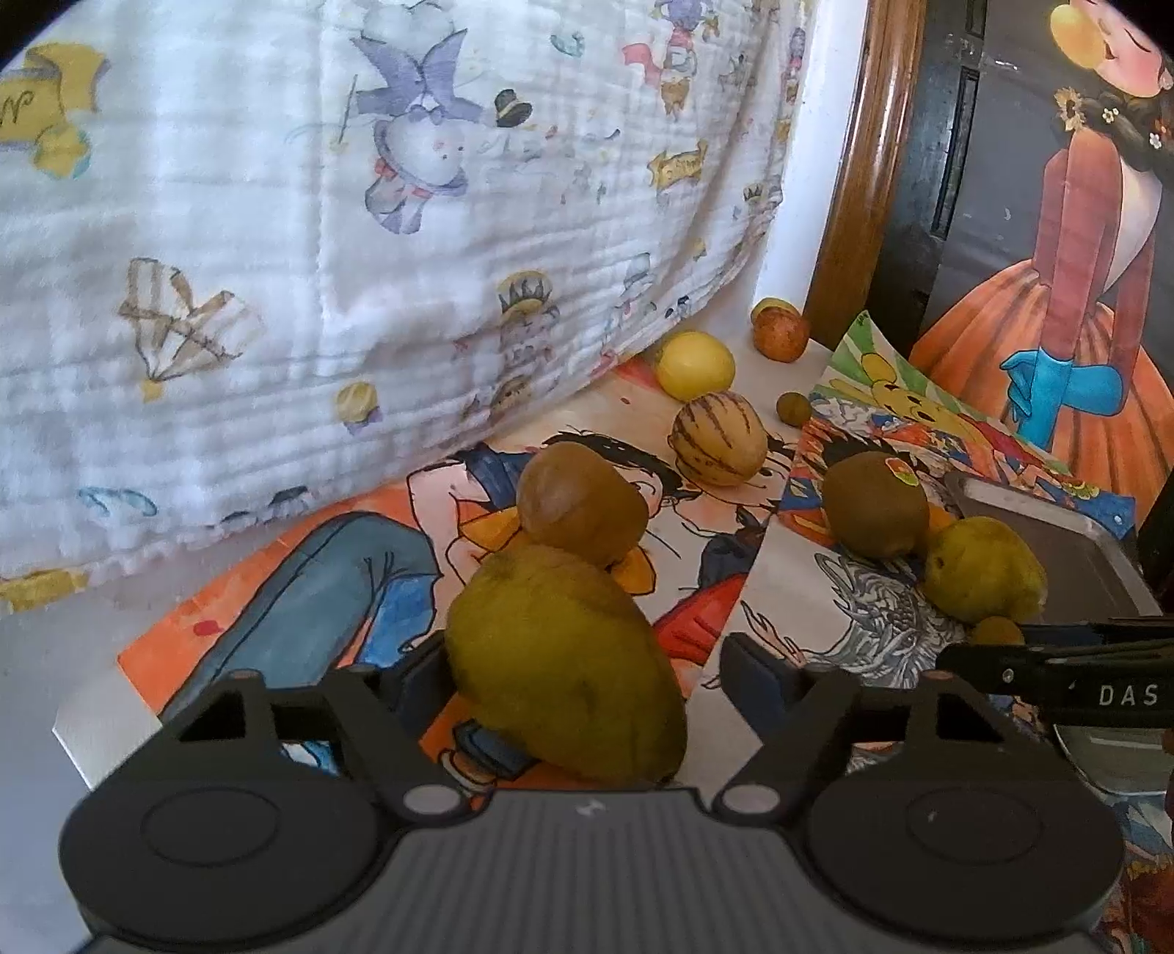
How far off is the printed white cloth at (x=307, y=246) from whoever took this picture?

11.3 centimetres or so.

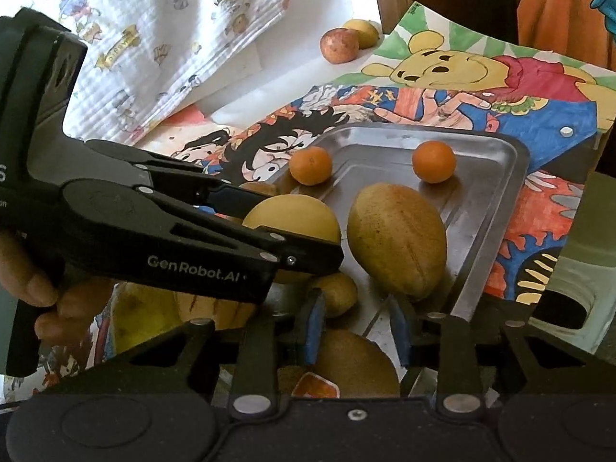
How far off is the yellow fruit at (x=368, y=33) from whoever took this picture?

56.9 centimetres or so.

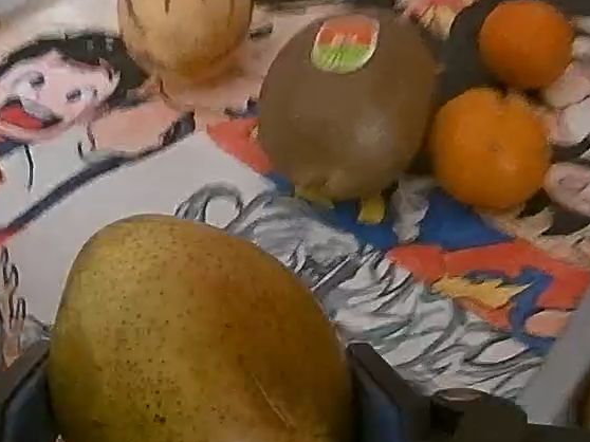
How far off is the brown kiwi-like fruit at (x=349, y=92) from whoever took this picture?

21.6 centimetres or so.

